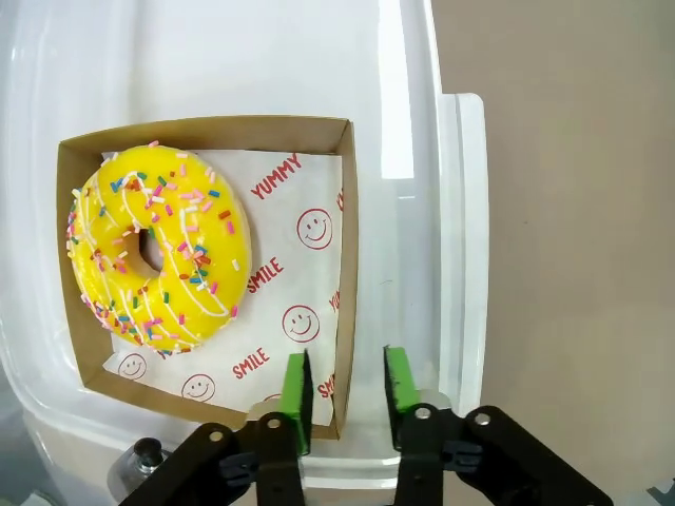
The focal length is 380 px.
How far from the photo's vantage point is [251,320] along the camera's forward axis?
0.580 feet

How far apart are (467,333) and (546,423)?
3.76 inches

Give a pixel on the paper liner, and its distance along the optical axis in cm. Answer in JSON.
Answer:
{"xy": [290, 265], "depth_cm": 17.0}

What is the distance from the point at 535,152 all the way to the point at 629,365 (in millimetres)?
135

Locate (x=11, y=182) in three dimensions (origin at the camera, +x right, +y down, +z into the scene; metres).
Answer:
(-0.220, -0.051, 0.187)

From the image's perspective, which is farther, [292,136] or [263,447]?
[292,136]

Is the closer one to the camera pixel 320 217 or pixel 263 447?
pixel 263 447

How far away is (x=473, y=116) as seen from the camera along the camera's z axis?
13.5 centimetres

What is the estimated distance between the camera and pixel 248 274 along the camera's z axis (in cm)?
15.7

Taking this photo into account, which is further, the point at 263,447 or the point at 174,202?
the point at 174,202

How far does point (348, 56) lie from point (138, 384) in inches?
7.66

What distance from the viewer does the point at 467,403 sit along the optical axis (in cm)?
15.3

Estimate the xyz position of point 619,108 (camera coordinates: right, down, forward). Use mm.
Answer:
(144, -76, 146)

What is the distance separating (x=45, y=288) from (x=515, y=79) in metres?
0.29

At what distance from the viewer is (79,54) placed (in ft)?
0.55

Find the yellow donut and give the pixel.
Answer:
(159, 248)

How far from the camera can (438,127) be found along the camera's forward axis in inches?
5.42

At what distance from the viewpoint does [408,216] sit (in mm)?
159

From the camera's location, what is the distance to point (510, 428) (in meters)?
0.09
